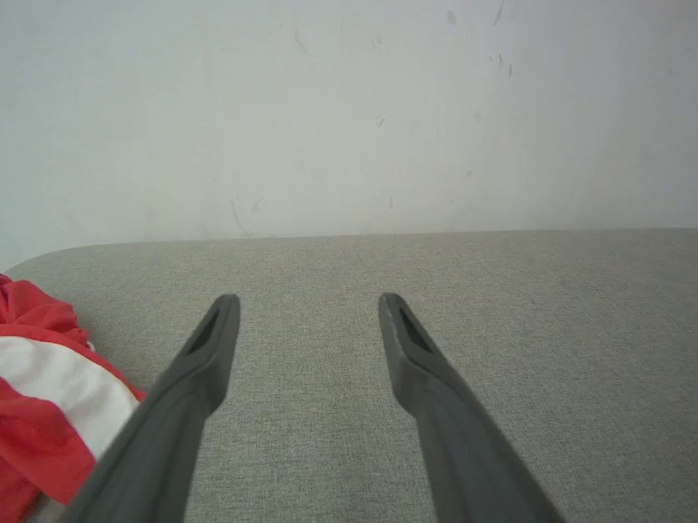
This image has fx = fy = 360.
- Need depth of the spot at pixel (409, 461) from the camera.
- Looks like 0.218 m.
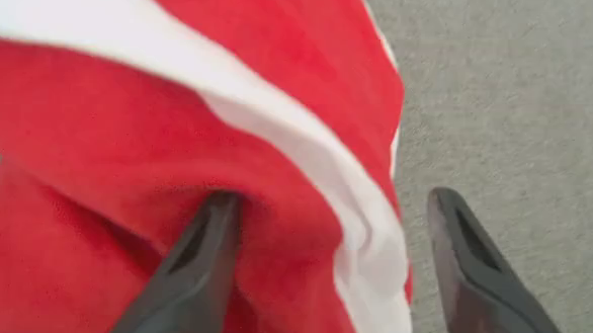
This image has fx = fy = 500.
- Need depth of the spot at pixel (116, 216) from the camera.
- Looks like 0.107 m.
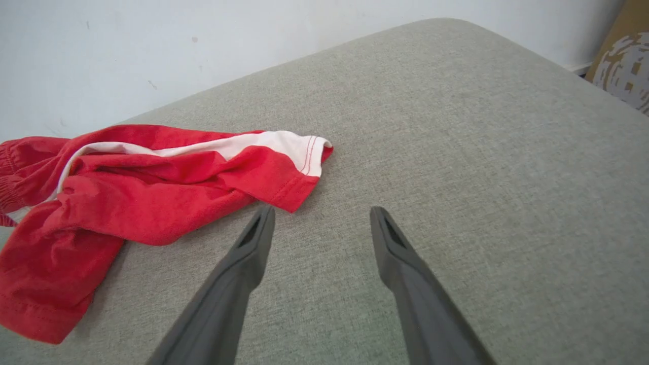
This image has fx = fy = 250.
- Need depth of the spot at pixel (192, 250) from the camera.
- Looks like 0.182 m.
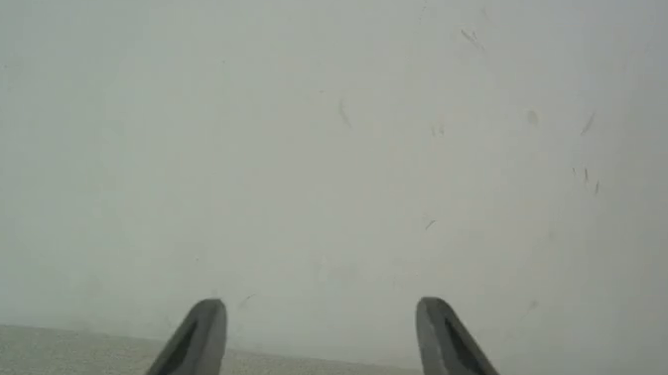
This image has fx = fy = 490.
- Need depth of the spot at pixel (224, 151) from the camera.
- Looks like 0.532 m.
